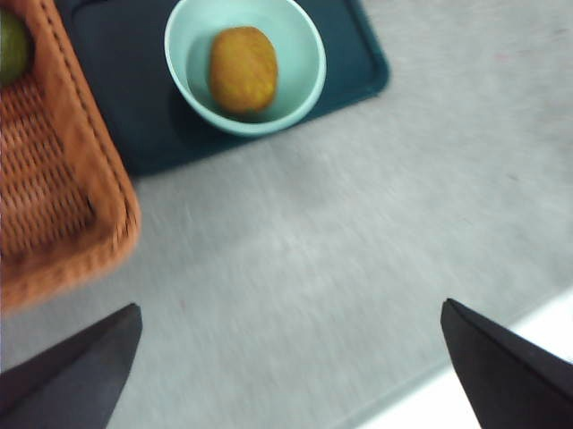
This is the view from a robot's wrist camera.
(1) Going by the photo, to move the dark tray at 158,133 to where the green fruit at 14,40 is, would you go right or left? Return JSON.
Solution: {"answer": "left"}
(2) how far and which way, in camera directions (left/right, up/down, forward/back), is the mint-teal bowl at 195,21 from the dark tray at 158,133? [cm] Count right and up and forward as positive. Return JSON.
Solution: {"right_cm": 3.4, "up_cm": 8.7, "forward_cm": -1.1}
(3) Should the gripper go up or down in the frame to retreat from the green fruit at 14,40? Return JSON.
Solution: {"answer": "down"}
